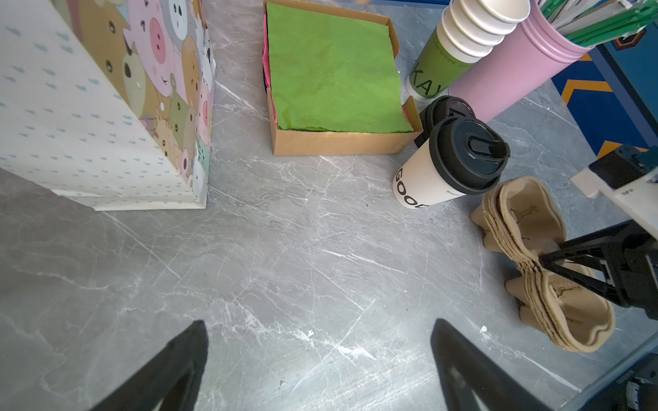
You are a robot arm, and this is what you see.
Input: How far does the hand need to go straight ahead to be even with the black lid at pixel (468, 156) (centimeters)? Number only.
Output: 17.3
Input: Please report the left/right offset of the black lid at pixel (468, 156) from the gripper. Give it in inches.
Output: right by 6.1
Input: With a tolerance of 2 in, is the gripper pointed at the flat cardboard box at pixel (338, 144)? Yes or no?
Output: Yes.
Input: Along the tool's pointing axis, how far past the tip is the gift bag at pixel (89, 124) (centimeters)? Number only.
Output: 6.8
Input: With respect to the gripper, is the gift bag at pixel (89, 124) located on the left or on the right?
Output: left
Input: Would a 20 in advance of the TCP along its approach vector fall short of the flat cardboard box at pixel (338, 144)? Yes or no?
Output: No.
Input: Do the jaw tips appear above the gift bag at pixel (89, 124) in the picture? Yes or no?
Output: No.
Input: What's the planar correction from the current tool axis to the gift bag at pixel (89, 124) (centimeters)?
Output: left by 12.7; up by 6.7
